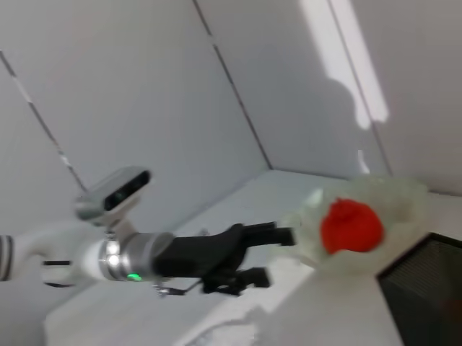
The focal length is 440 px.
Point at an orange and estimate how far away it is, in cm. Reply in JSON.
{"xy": [351, 225], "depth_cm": 60.0}
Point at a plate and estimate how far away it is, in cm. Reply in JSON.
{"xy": [393, 193], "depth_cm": 66.0}
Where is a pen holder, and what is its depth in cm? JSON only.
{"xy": [426, 282], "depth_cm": 38.7}
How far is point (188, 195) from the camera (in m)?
1.01
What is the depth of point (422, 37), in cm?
53.5
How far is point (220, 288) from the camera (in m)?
0.47
